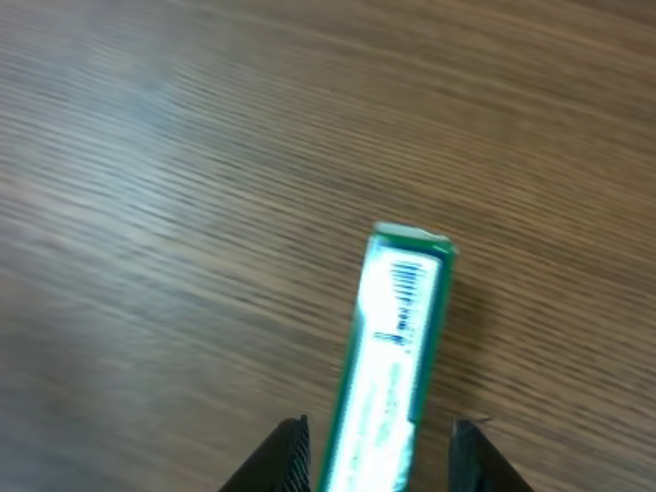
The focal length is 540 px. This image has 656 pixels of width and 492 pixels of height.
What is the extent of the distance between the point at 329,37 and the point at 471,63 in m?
0.056

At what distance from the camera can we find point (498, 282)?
179mm

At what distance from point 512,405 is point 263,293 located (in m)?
0.092

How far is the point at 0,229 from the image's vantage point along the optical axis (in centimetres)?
20.6

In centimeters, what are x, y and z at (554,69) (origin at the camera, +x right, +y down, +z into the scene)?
(8.6, -6.6, 19.4)

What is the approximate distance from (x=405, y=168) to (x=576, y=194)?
62 millimetres

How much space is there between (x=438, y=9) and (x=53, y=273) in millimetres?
174

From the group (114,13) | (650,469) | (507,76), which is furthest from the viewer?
(114,13)

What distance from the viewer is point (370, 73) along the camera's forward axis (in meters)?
0.202

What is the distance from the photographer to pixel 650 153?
0.182 m

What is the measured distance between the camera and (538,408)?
0.553 ft

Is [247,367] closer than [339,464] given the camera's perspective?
No

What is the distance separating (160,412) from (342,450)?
0.253ft

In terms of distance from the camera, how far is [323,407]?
17.7 centimetres

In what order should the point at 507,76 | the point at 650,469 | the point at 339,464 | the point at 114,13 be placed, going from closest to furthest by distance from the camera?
the point at 339,464 → the point at 650,469 → the point at 507,76 → the point at 114,13

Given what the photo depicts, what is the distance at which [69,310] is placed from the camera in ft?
0.642

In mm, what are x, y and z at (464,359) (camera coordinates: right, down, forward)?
(46, 38, 175)

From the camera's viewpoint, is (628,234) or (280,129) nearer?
(628,234)

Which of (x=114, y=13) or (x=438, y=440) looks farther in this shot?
(x=114, y=13)

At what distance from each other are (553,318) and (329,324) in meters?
0.076

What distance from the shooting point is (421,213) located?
0.188m

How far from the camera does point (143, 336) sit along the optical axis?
190mm

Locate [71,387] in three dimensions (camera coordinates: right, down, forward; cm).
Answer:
(-8.7, 4.8, 18.9)
